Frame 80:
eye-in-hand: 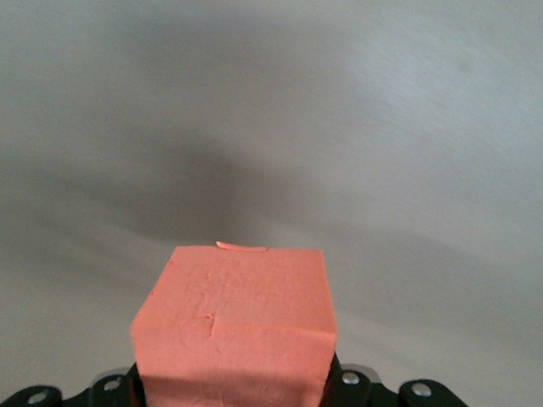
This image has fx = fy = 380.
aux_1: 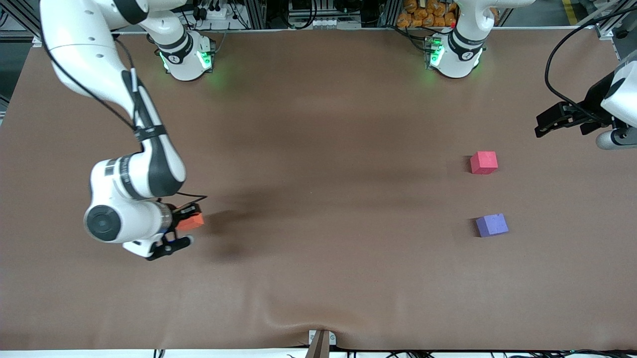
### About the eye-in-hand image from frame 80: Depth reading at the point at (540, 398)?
~295 millimetres.

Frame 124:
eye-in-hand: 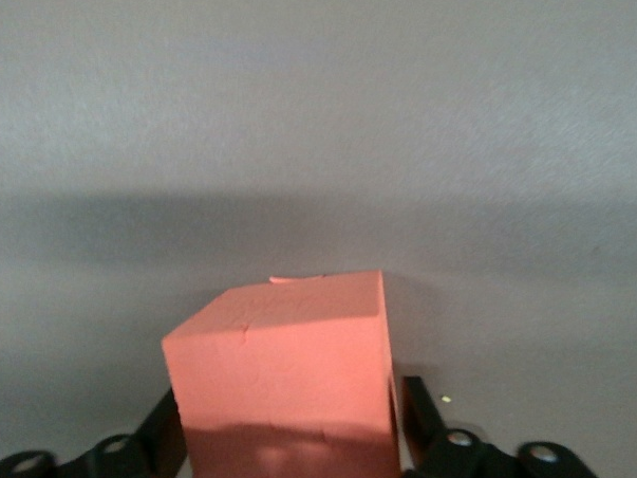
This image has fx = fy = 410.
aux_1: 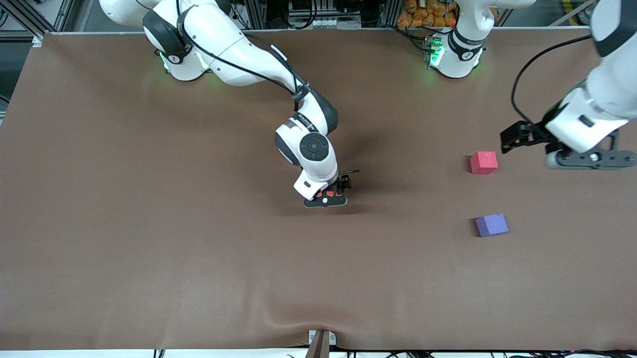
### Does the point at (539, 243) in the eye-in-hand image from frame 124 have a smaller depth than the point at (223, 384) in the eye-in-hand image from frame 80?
Nope.

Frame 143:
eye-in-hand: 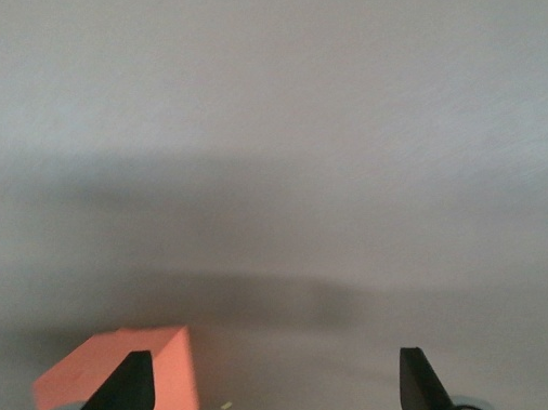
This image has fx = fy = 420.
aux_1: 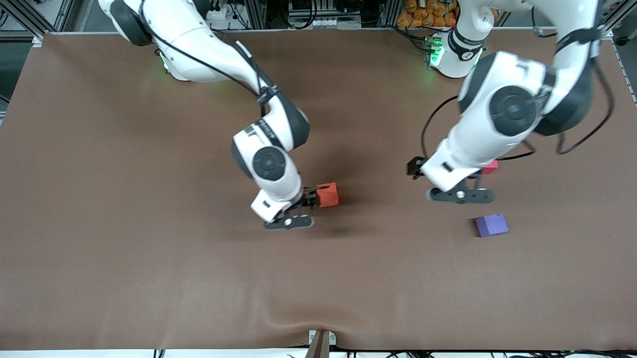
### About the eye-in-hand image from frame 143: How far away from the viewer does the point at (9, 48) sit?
~269 millimetres.

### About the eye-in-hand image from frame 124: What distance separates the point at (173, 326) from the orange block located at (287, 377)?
~83 millimetres.

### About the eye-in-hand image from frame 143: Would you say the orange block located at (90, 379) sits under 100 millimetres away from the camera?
Nope.

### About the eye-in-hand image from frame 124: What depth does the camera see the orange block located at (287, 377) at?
~112 millimetres.

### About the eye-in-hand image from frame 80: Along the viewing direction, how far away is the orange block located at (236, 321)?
~114 millimetres.

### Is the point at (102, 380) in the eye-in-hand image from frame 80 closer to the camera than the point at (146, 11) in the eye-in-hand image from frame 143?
Yep.

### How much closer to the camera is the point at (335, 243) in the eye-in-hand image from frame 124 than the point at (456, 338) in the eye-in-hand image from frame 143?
88 millimetres.

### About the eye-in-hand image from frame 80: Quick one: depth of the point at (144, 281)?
~289 millimetres.

